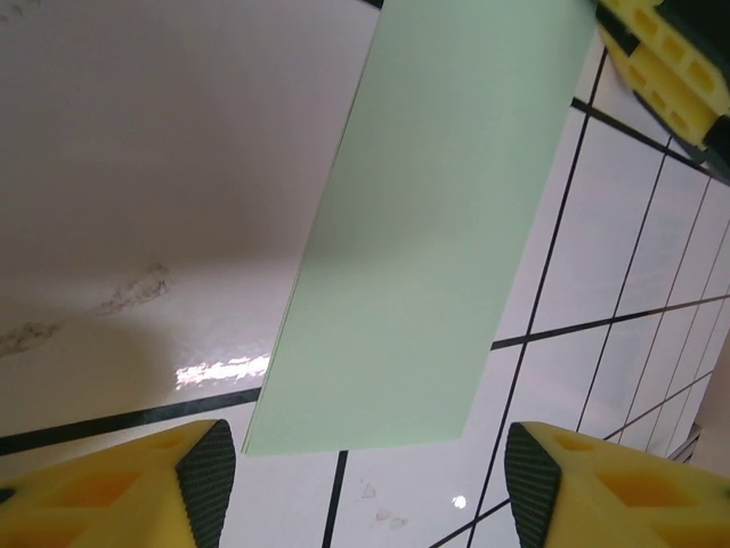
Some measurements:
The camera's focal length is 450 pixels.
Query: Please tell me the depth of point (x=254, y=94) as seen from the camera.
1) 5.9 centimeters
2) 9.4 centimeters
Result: 2) 9.4 centimeters
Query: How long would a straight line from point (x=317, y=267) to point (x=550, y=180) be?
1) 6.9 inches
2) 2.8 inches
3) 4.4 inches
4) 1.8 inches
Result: 3) 4.4 inches
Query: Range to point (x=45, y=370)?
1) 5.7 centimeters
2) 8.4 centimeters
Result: 2) 8.4 centimeters
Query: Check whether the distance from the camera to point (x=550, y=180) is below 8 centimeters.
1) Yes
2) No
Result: 2) No
